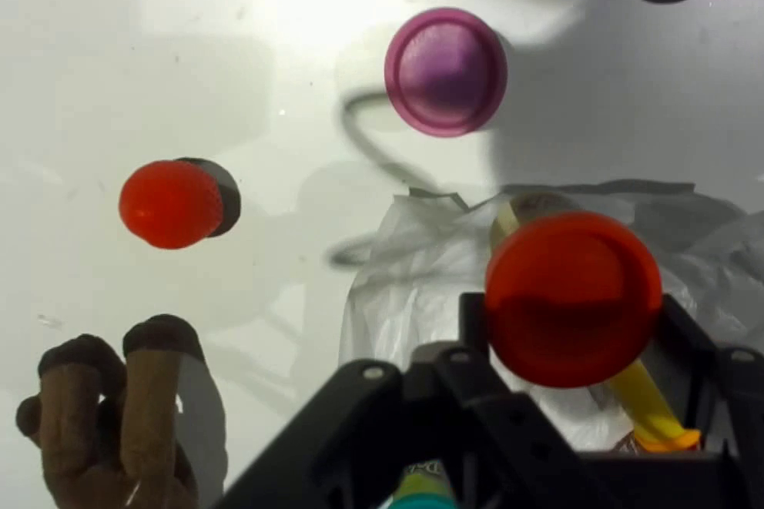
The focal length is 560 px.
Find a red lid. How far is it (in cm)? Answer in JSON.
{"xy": [573, 276], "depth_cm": 15.5}
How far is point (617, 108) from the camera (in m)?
0.290
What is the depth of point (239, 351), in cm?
33.6
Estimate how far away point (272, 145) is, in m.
0.293
